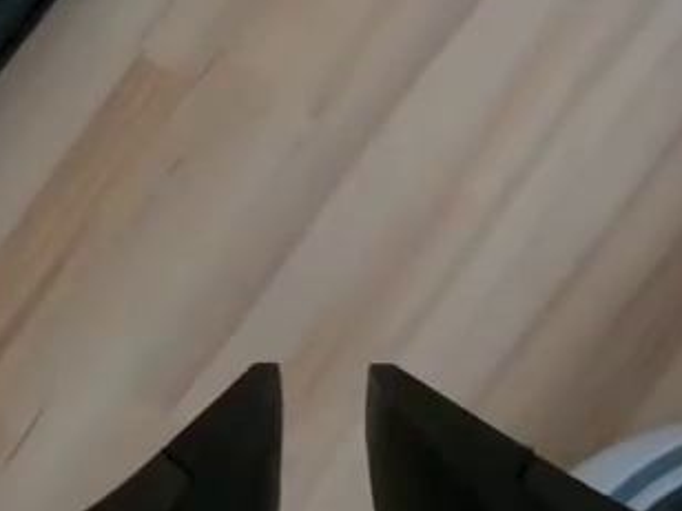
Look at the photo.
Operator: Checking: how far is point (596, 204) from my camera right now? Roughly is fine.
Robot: The depth is 0.29 meters.
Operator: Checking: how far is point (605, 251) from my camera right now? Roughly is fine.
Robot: The depth is 0.29 meters.
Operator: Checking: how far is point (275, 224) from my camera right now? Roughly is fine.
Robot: The depth is 0.28 meters.
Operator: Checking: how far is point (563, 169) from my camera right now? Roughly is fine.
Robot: The depth is 0.29 meters.
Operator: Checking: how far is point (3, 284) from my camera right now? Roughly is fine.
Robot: The depth is 0.26 meters.
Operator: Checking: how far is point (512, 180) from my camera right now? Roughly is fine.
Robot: The depth is 0.29 meters.
